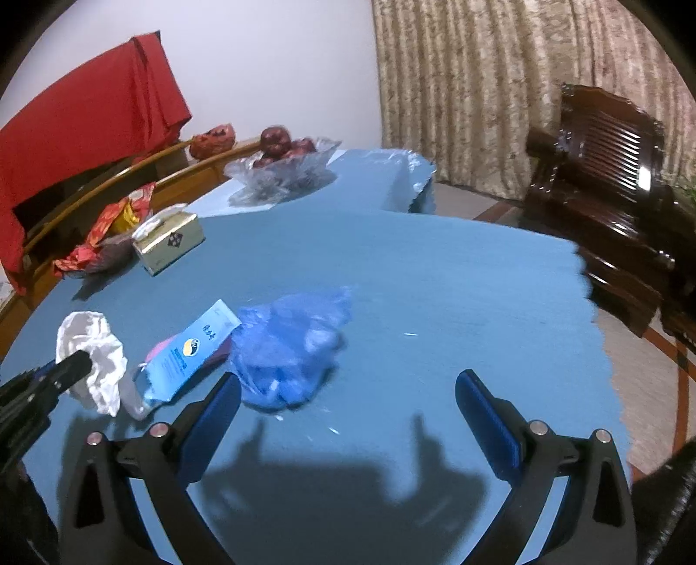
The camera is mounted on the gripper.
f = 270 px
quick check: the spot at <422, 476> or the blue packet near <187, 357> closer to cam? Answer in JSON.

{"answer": "spot at <422, 476>"}

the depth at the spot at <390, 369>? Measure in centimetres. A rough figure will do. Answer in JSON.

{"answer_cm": 19}

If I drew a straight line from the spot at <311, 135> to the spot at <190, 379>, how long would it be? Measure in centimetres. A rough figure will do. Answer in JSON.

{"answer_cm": 196}

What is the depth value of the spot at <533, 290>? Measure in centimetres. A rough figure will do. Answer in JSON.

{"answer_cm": 22}

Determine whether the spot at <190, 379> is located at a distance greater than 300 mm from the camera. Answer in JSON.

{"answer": false}

